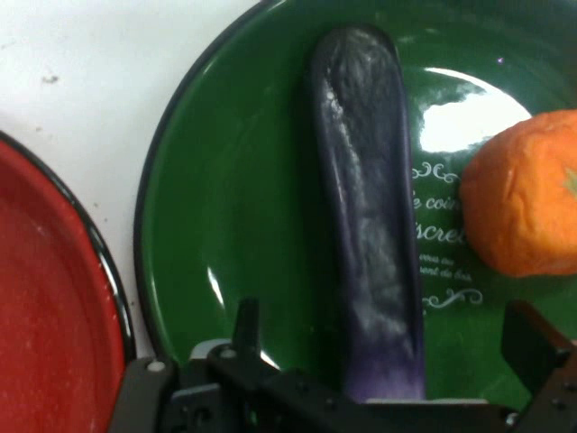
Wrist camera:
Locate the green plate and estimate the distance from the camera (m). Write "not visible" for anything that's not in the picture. <225, 207>, 0.234m
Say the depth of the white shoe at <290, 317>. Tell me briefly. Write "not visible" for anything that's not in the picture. not visible
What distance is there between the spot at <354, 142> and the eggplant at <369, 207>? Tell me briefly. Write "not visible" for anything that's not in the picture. The vector from the spot at <354, 142> to the eggplant at <369, 207> has a length of 0.026m.
